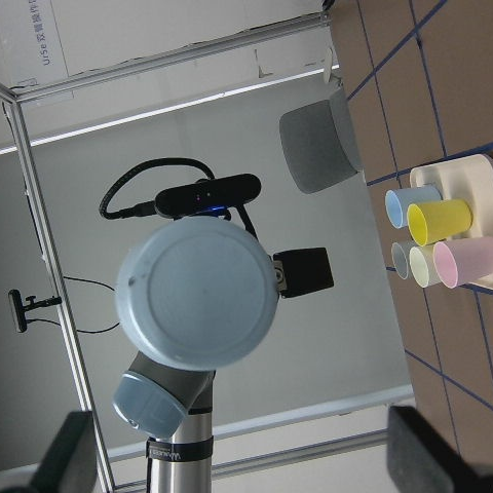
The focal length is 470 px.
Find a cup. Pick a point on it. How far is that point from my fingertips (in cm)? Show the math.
Where the fingertips would meet: pixel (239, 422), depth ≈ 16.0 cm
Cup: pixel (462, 261), depth ≈ 74.0 cm
Ahead = object depth - fingertip depth = 74.0 - 16.0 = 58.0 cm
Right of the fingertips ≈ 38.8 cm
Down from the fingertips ≈ -3.2 cm
Straight-line distance = sqrt(ahead^2 + right^2 + down^2) = sqrt(58.0^2 + 38.8^2 + (-3.2)^2) = 69.9 cm
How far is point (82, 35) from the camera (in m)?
2.374
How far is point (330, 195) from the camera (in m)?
2.311
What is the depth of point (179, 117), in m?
2.376
